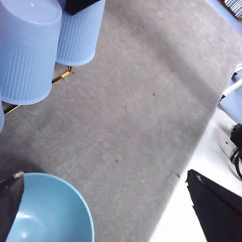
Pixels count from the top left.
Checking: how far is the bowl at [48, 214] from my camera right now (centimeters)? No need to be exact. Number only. 26
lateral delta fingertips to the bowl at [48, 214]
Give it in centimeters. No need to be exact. left by 6
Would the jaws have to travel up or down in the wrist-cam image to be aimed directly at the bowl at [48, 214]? down
